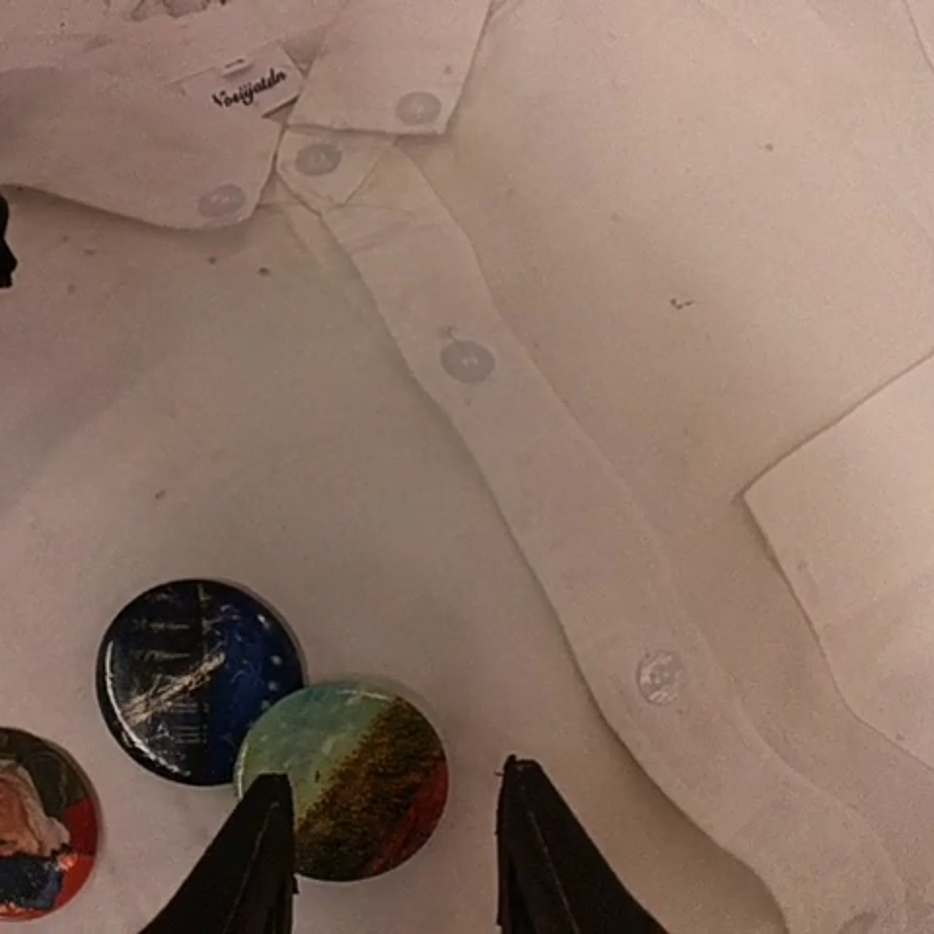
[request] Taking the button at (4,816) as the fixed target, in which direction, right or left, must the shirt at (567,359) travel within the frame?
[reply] left
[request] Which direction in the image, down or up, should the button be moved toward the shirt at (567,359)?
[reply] up
